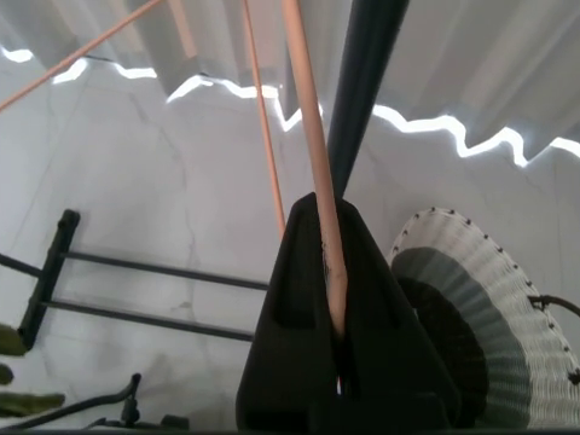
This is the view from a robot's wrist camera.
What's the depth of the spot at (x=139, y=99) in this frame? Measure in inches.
It's about 52.0in away.
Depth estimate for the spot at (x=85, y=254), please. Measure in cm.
Depth: 112.9cm.
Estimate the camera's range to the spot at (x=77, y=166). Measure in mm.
That's 1239mm.
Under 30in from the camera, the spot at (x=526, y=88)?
No
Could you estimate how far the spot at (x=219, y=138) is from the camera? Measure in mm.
Roughly 1277mm.
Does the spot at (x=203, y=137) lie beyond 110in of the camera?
No
